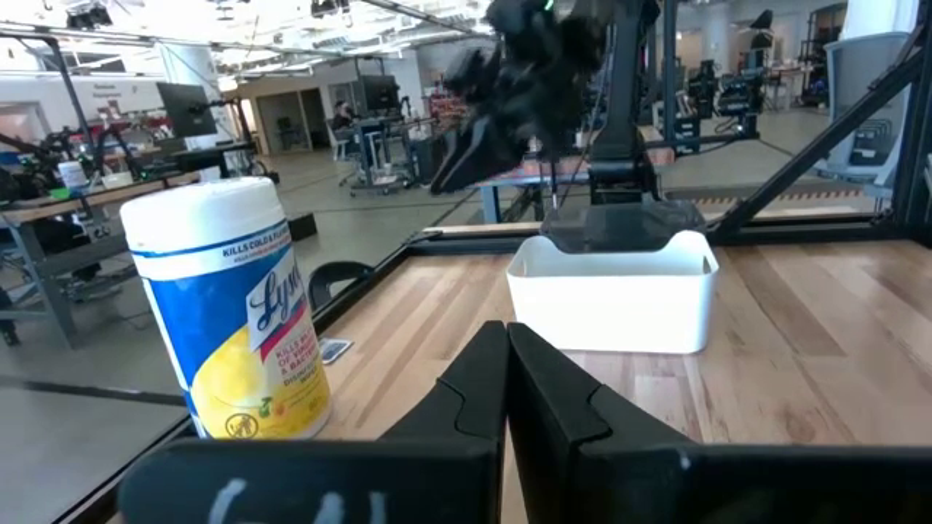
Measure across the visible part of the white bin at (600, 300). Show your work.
True span ≈ 17.5 cm
Edge pixels: (511, 292), (712, 292)
Apparent span = 712 − 511 = 201 px
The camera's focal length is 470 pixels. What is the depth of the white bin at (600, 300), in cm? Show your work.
Depth = focal length × true span ÷ apparent span = 470 × 17.5 ÷ 201 = 40.9 cm
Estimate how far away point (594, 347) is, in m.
0.45
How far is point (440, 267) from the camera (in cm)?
75.6
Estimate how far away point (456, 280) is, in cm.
69.8
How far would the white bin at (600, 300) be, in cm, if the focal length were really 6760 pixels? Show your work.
Depth = focal length × true span ÷ apparent span = 6760 × 17.5 ÷ 201 = 588.6 cm
